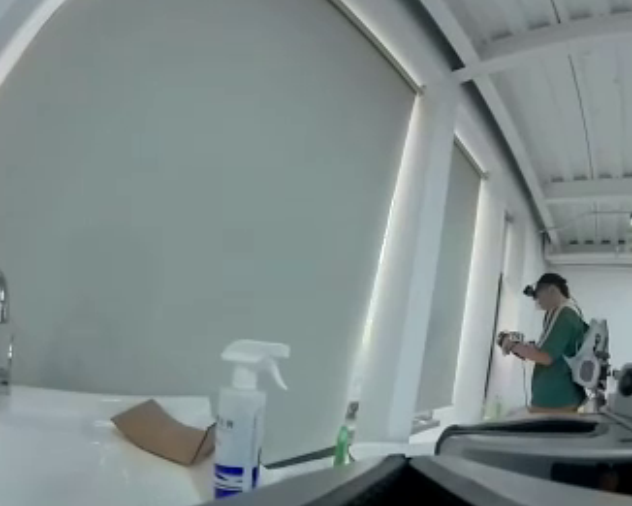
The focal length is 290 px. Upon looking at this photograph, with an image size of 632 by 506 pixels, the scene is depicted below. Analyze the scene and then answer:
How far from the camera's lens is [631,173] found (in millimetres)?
1826

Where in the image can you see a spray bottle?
(239, 417)

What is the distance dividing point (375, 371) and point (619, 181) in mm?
3075

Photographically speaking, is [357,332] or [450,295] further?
[450,295]

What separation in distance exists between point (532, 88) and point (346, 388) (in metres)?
2.432

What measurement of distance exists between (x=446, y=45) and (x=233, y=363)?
225.1 cm

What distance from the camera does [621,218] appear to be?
7.409 feet

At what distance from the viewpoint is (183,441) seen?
506 mm

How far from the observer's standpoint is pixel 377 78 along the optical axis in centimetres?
152.4

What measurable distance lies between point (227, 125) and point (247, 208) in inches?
11.51

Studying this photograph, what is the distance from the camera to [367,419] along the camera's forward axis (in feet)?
3.983

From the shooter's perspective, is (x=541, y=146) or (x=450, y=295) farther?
(x=541, y=146)

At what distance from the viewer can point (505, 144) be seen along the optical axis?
2.259m

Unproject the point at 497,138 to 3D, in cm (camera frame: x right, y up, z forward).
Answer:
(146.2, 106.0, 217.3)

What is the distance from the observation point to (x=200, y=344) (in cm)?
91.8

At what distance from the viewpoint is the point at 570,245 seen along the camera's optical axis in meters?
3.025

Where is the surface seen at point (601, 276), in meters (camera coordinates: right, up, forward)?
(3.563, -0.116, 2.579)

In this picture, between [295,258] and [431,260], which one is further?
[431,260]
